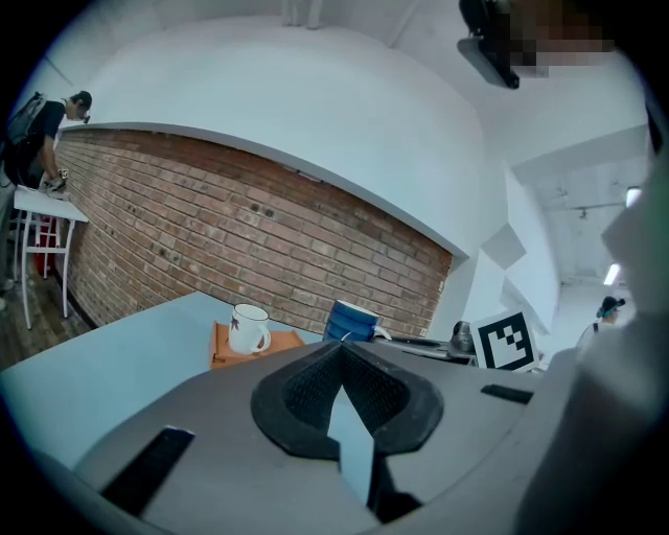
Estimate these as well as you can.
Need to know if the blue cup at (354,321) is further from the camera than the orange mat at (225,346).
Nope.
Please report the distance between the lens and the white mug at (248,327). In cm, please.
It's 26.6 centimeters away.
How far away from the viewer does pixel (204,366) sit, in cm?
Roughly 25.1 centimeters.
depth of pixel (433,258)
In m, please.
About 0.829 meters.
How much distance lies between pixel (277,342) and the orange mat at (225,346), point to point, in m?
Somewhere around 0.137 meters.
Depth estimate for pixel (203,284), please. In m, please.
0.576 meters, roughly.
